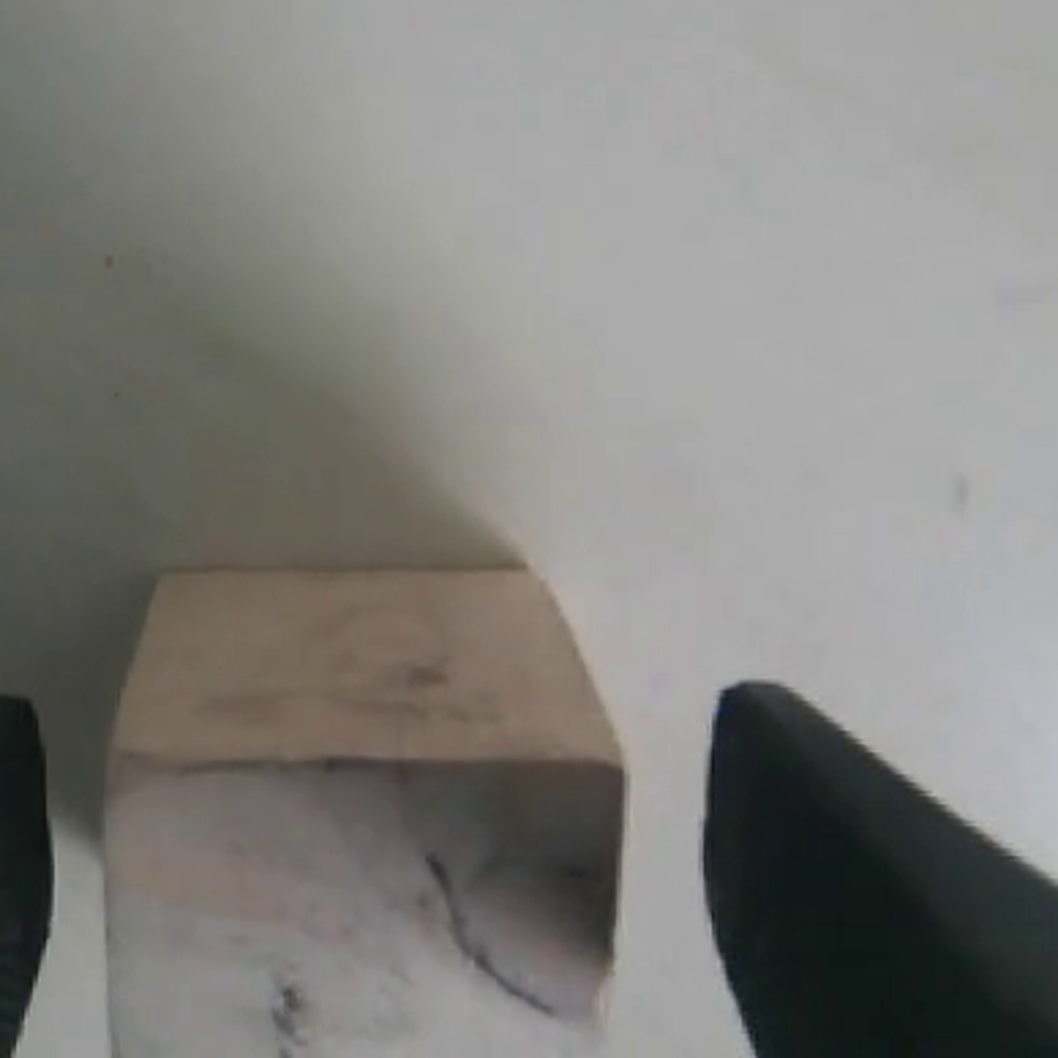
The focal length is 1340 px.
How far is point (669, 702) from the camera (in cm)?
14.5
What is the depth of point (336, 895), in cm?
10.5
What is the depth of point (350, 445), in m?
0.14
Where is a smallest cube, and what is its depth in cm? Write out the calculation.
Pixel: (366, 797)
Edge pixels: (104, 846), (623, 846)
Size in the image = 623 − 104 = 519 px
Actual size ≈ 4.0 cm
Distance from the camera = focal length × actual size ÷ size in the image = 1340 × 4.0 ÷ 519 = 10.3 cm
